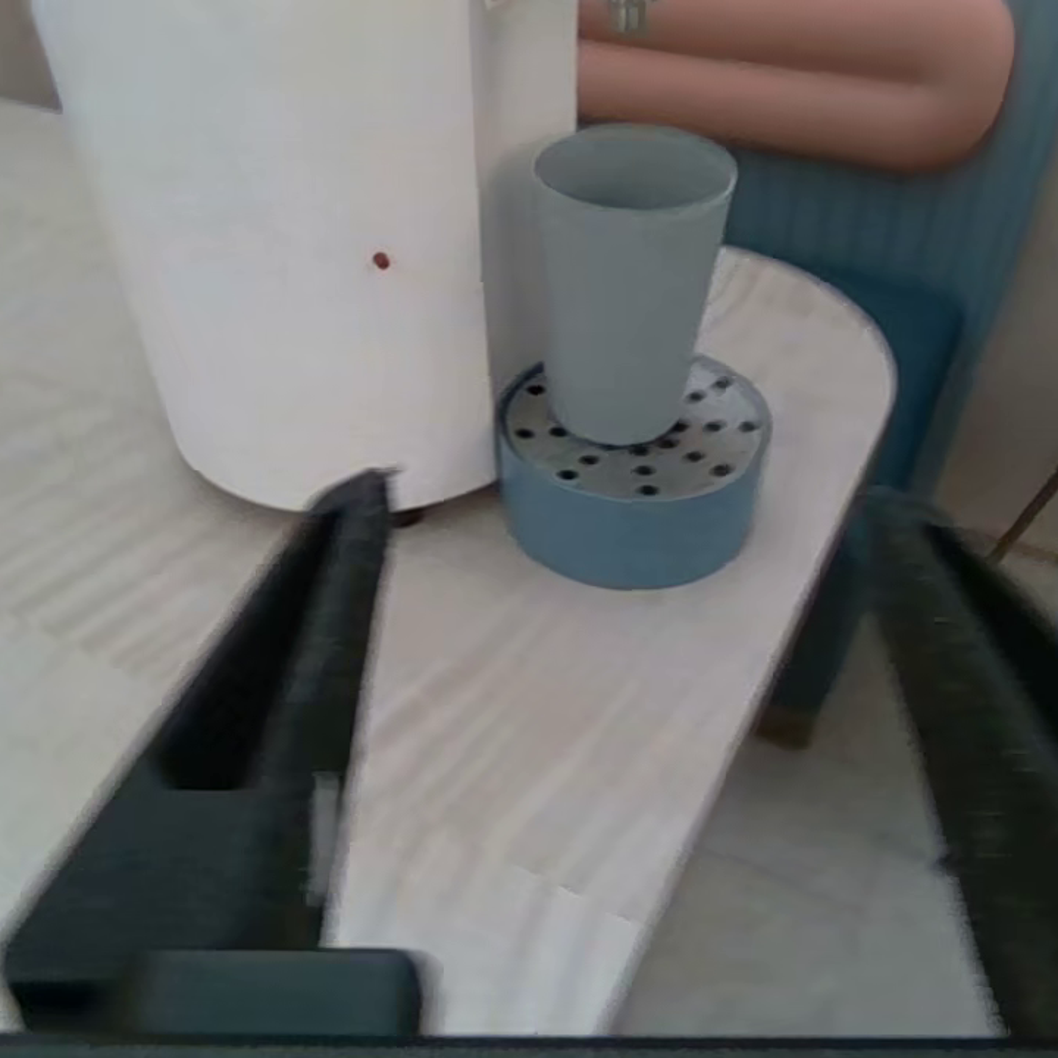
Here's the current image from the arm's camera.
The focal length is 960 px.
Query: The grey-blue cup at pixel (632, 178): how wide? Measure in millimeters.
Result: approx. 66 millimeters
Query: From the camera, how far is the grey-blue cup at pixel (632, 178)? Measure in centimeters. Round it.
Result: approx. 41 centimeters
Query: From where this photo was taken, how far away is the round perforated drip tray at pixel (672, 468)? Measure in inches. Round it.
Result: approx. 16 inches
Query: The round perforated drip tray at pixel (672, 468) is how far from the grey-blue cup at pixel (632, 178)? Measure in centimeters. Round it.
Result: approx. 12 centimeters
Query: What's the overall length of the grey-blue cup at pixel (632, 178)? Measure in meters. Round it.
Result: approx. 0.13 meters
